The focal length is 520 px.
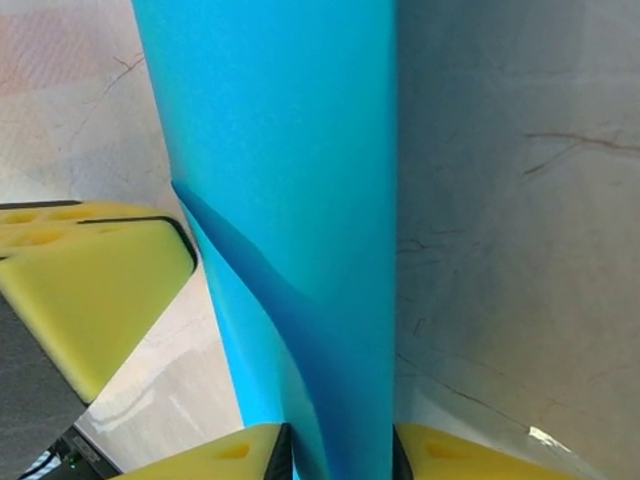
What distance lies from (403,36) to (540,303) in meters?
0.04

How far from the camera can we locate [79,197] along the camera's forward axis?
197 mm

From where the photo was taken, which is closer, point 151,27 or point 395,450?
point 395,450

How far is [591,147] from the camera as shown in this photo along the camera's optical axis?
0.203ft

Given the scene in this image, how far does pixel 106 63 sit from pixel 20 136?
104 mm

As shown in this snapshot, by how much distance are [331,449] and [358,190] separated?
4.9cm

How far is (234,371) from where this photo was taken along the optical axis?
157 millimetres

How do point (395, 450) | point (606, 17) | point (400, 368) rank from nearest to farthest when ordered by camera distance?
point (606, 17)
point (395, 450)
point (400, 368)

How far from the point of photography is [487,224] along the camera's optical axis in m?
0.08

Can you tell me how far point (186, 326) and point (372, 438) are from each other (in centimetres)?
10.6

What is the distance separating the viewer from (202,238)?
5.06 inches

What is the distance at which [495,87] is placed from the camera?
67 mm

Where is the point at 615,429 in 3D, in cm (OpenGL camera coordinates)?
(4.4, -2.8, -7.5)

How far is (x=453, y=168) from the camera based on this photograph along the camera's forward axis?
7.7 cm

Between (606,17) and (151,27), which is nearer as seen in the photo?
(606,17)

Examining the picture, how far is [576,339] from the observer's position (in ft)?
0.24

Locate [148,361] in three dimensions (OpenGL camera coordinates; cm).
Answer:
(-7.4, -5.2, -22.2)

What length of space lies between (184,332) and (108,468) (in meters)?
0.30

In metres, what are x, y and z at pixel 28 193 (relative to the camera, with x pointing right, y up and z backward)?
(-0.137, 0.022, -0.246)

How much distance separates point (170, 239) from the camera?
0.12 m

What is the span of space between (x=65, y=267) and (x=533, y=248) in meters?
0.09

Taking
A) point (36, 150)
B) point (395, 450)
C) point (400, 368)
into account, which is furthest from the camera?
point (36, 150)
